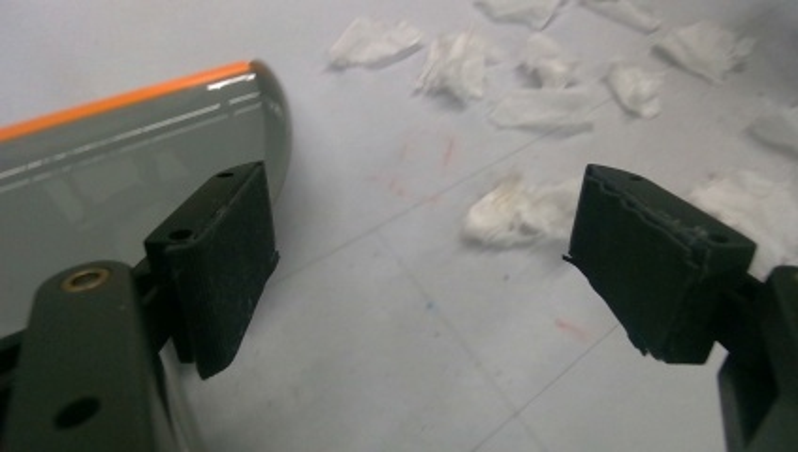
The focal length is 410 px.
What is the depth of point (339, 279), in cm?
17.0
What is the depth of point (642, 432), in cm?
14.4
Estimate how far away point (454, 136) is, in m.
0.22
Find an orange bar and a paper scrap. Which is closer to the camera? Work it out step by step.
Orange bar: at (53, 119), depth ≈ 20.3 cm
Paper scrap: at (375, 42), depth ≈ 25.2 cm
Depths: 20.3 < 25.2
Closer to the camera: orange bar
